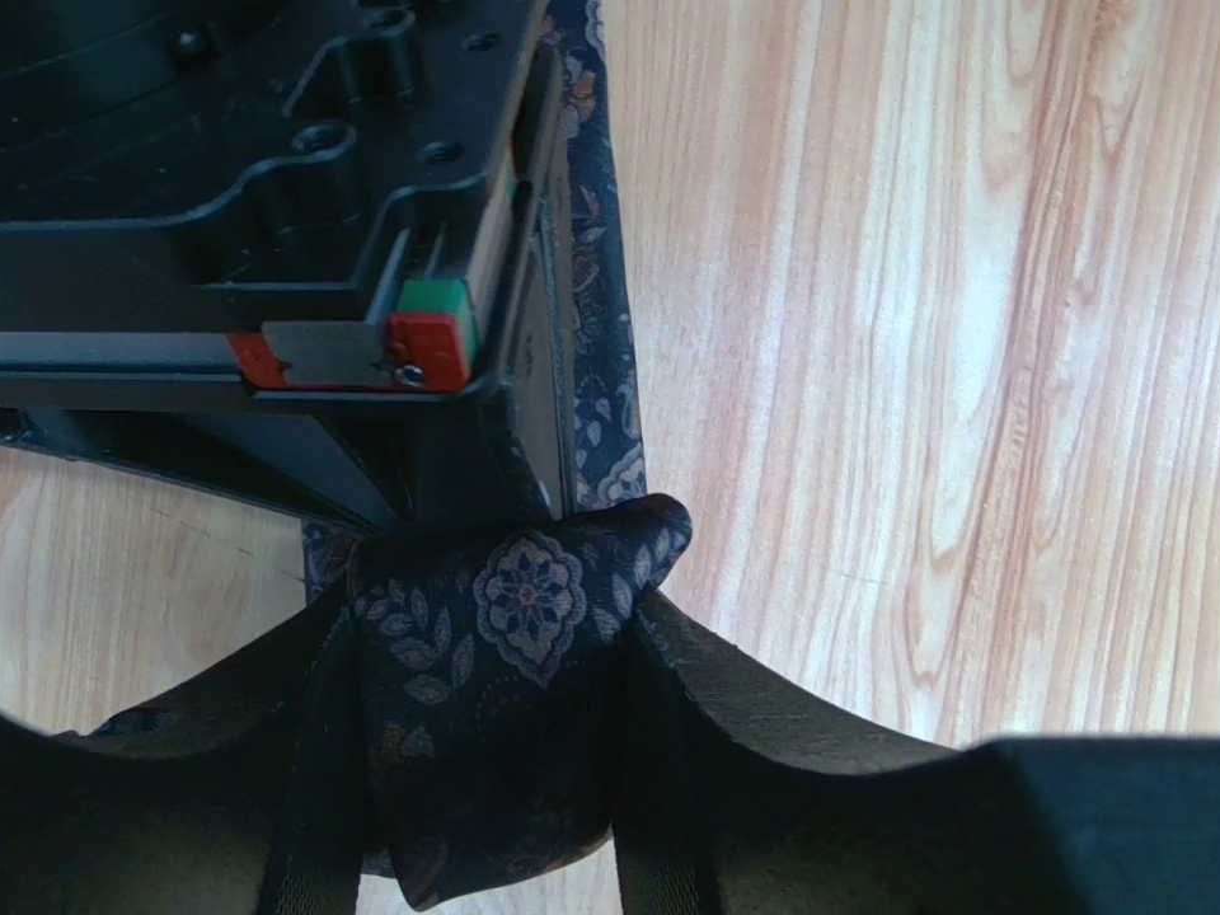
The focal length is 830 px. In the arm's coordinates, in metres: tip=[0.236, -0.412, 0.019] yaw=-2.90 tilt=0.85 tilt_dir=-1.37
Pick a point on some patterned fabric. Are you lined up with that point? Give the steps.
Patterned fabric: at (493, 614)
Spot straight below the gripper: (492, 570)
Offset right in the image: about -0.001 m
Offset up in the image: about 0.000 m
Image right, in the arm's axes = (cos(yaw), sin(yaw)) = (cos(-2.90), sin(-2.90)) = (-0.971, -0.239)
Image up, in the arm's axes = (-sin(yaw), cos(yaw)) = (0.239, -0.971)
Move = offset right * image right + offset up * image up = -0.001 * (-0.971, -0.239) + 0.000 * (0.239, -0.971) = (0.001, 0.000) m
Goal = tip + move = (0.236, -0.412) + (0.001, 0.000) = (0.237, -0.412) m
Length of the move = sqrt(0.001^2 + 0.000^2) = 0.001 m
Lined up (within 0.02 m)? 0.001 < 0.02, so yes
